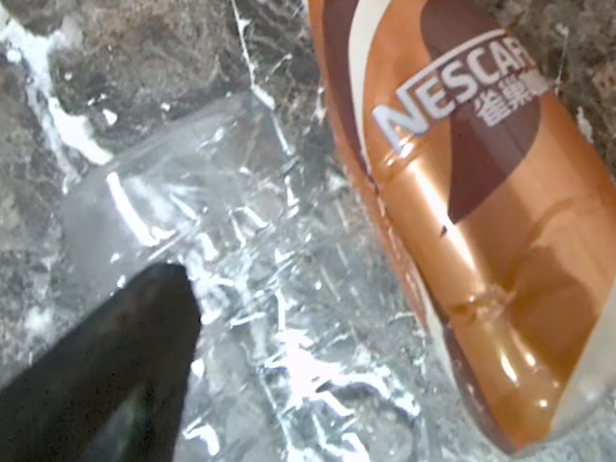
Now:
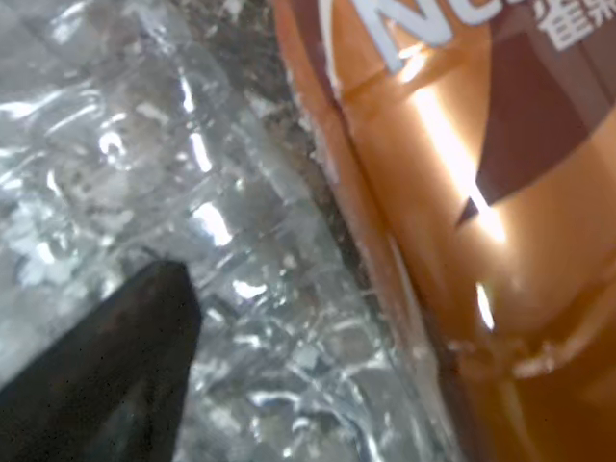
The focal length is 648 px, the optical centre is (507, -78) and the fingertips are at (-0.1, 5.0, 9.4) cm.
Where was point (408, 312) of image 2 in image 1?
[423, 300]
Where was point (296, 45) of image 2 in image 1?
[345, 145]
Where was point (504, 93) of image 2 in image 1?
[459, 156]
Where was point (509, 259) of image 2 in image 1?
[466, 252]
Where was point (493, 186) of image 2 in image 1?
[455, 212]
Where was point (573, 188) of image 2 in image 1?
[500, 206]
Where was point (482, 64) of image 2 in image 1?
[446, 141]
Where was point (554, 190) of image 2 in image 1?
[489, 209]
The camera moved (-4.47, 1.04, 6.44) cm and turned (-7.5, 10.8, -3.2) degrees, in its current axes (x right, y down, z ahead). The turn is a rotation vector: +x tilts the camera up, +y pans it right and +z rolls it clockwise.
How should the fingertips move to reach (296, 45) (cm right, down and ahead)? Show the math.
Same point in image 1: (345, 145)
Lens distortion: small
With the camera's turn undone = (345, 145) rotated by (7.5, -10.8, 3.2) degrees = (205, 52)
Disparity in x = 205 - 296 = -91 px
Pixels from centre = 205 - 507 = -302 px
Depth = (focal length * move right - pixels from centre * move ahead) / disparity = (648 * (-4.47) - (-302) * 6.44) / (-91) = (-2896.56 - (-1944.88)) / (-91) = -951.68 / (-91) = 10.5 cm
Right of the camera = (x - centre x) * depth / focal length = (296 - 507) * 10.5 / 648 = -3.4 cm
Down from the camera = (y - centre y) * depth / focal length = (45 - (-78)) * 10.5 / 648 = 2.0 cm
From the fingertips = (right, down, depth) - fingertips = (-3.4, 2.0, 10.5) - (-0.1, 5.0, 9.4) = (-3.3, -3.0, 1.1) cm
Would the fingertips close on that exact spot? no
